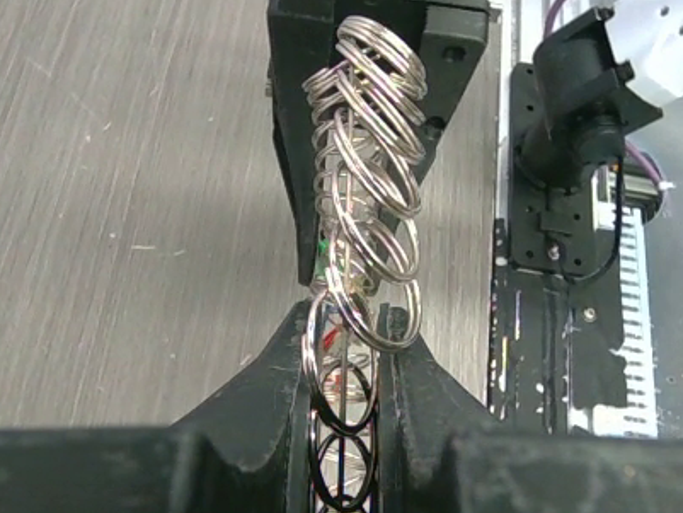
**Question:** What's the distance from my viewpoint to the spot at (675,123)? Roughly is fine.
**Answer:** Maybe 61cm.

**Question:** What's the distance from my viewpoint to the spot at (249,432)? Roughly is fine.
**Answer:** Maybe 8cm.

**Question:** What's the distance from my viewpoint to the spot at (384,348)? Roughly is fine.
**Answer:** Maybe 11cm.

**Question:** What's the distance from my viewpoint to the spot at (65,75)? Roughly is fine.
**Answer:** Maybe 55cm.

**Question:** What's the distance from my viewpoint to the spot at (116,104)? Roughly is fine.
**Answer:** Maybe 54cm.

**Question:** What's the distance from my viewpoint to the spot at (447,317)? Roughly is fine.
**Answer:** Maybe 51cm.

